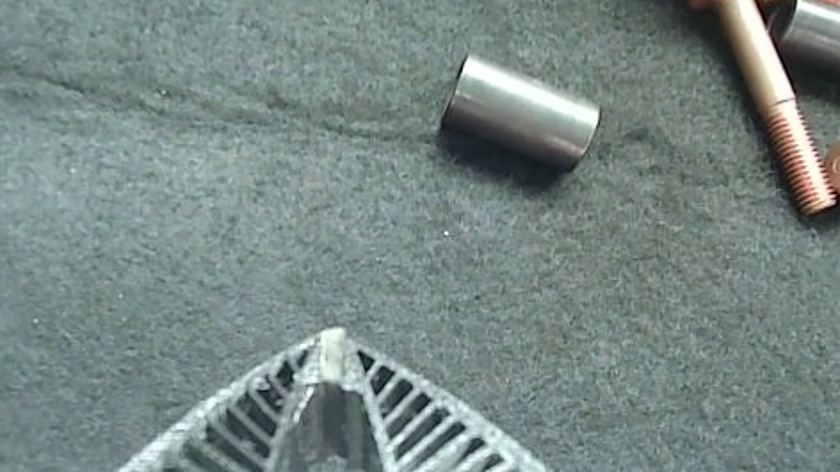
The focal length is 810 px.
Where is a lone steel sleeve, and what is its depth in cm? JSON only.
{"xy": [522, 111], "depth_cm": 18.1}
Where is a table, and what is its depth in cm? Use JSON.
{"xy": [72, 47], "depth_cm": 17.8}
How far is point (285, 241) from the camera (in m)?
0.172
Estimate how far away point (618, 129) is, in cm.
20.2
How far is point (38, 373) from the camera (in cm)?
15.3
